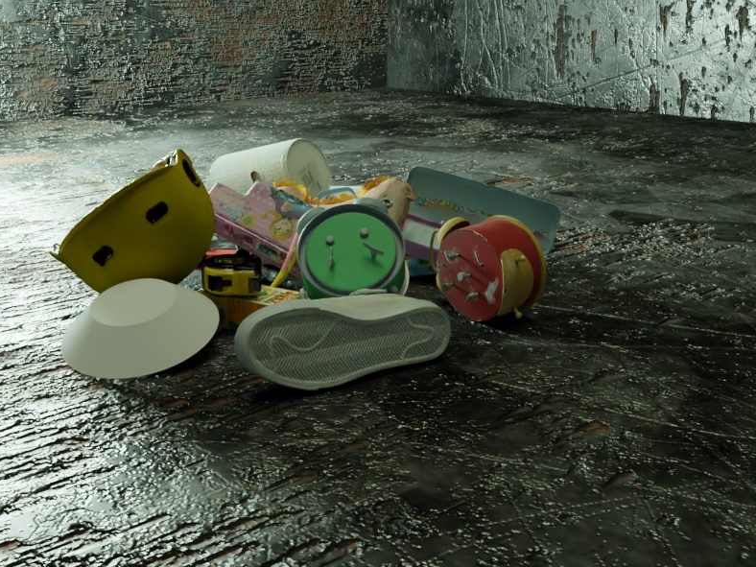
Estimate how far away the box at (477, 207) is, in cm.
118.9
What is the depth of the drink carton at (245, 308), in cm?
103.0
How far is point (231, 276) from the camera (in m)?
1.001
